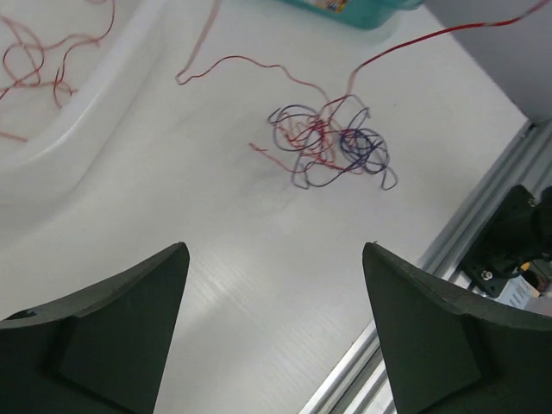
Measure the point at (521, 141) to the point at (527, 143), straight line. I need it in cm.
=> about 1.4 centimeters
In this picture, how far from the camera is the point at (527, 143) in cm?
=> about 60.2 centimeters
Tell which is farther away: the point at (54, 366) or the point at (344, 219).
=> the point at (344, 219)
Any idea how far the point at (109, 355) is from the point at (344, 219) in cm?
=> about 38.6 centimeters
The point at (43, 96) vs the point at (109, 355): is the first one nearer the camera? Yes or no?
=> no
